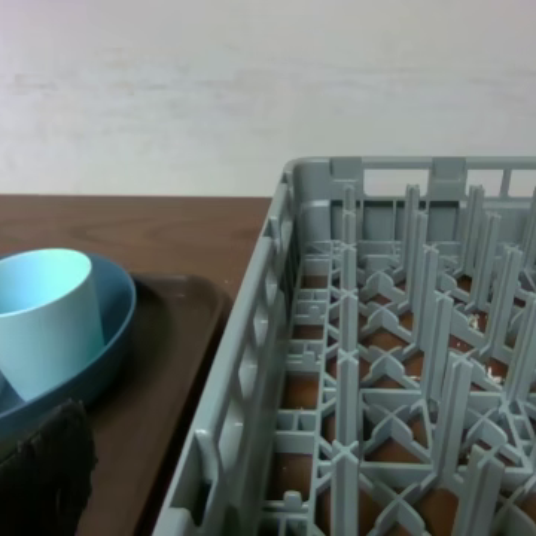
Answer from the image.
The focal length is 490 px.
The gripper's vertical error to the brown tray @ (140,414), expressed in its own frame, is 151 mm down.
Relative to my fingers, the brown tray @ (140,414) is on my left.
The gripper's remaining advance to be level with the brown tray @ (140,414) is 177 mm.
